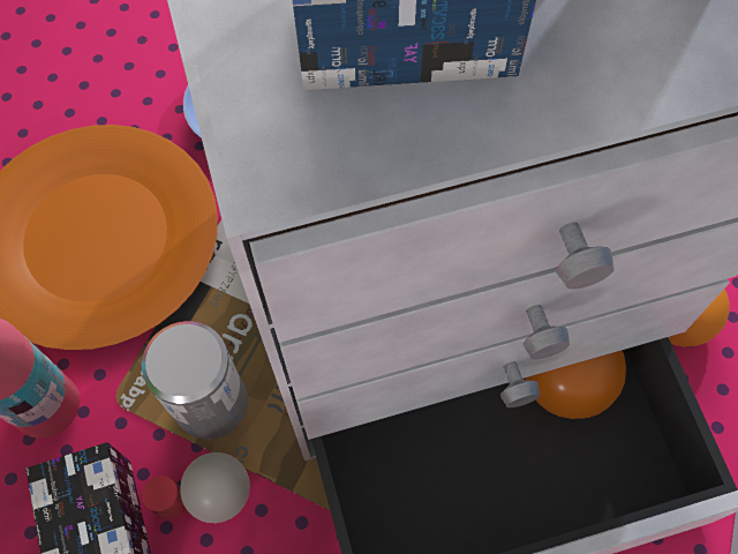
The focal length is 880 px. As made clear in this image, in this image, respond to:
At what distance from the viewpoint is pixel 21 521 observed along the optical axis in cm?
74.6

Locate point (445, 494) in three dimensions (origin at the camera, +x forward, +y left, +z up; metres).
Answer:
(0.741, -0.064, -0.183)

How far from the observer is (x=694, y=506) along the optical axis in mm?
642

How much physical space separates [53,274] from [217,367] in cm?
25.5

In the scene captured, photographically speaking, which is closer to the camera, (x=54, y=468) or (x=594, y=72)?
(x=594, y=72)

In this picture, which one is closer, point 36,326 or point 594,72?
point 594,72

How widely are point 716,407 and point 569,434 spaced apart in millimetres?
138

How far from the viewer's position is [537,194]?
389 millimetres

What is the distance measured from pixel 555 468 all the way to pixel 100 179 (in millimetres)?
512

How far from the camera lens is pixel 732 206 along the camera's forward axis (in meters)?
0.470

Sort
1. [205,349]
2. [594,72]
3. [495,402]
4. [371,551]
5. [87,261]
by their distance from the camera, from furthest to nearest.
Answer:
1. [87,261]
2. [495,402]
3. [371,551]
4. [205,349]
5. [594,72]

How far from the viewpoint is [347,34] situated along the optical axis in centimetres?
36.6

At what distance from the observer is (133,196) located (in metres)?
0.865

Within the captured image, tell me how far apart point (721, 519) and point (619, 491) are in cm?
8.9

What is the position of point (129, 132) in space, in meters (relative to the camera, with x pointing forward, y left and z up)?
(0.884, 0.240, 0.145)

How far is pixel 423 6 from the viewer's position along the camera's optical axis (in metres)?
0.353

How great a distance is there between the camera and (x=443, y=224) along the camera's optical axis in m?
0.389
